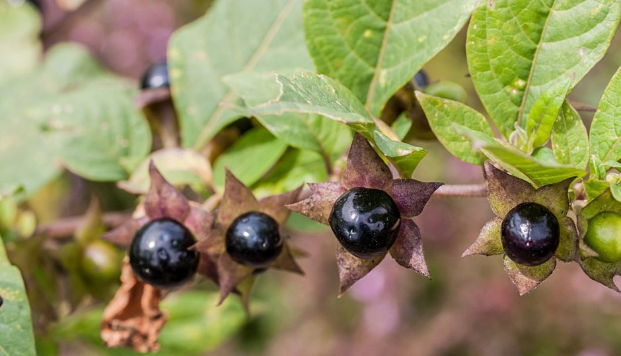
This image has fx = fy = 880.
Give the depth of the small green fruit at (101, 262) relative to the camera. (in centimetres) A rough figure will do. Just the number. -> 23
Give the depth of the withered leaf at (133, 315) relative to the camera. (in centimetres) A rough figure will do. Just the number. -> 21
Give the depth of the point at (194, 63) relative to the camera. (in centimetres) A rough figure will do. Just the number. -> 24
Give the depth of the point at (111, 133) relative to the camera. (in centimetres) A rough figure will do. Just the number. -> 24
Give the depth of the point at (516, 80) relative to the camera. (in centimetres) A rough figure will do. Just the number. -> 18
